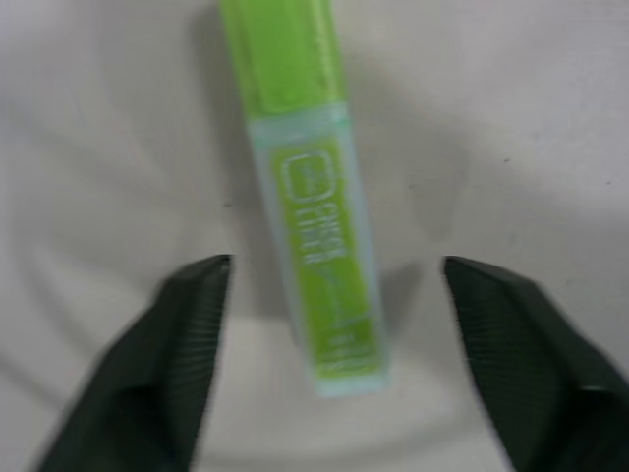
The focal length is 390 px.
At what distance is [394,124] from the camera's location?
0.105 m

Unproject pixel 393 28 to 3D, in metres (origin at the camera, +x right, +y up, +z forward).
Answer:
(0.020, 0.054, 0.099)

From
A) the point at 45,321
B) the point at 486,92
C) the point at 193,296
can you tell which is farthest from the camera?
the point at 45,321

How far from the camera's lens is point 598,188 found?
104 mm

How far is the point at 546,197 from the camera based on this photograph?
0.349 ft

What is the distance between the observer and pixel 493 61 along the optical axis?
99 mm

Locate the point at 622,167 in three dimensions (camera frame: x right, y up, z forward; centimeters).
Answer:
(8.3, 1.9, 10.2)

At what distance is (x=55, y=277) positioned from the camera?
128mm

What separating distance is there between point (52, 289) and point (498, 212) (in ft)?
0.471

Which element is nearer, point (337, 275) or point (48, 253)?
point (337, 275)

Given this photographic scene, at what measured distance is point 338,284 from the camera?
0.096 m

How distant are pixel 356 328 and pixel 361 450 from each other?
5.2cm

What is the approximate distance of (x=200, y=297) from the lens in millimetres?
81

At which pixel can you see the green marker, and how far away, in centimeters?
(310,197), 9.0 centimeters

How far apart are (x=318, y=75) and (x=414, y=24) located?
0.116 ft

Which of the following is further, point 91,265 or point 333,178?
point 91,265

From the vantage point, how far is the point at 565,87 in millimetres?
99

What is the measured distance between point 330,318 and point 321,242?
2.0 centimetres
